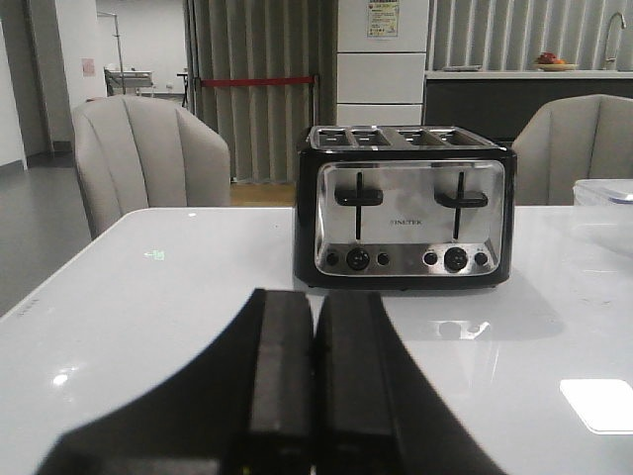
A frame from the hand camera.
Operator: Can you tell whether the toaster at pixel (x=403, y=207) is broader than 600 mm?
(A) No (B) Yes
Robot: (A) No
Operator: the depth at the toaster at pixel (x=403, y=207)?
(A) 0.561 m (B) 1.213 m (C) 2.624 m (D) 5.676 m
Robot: (A) 0.561 m
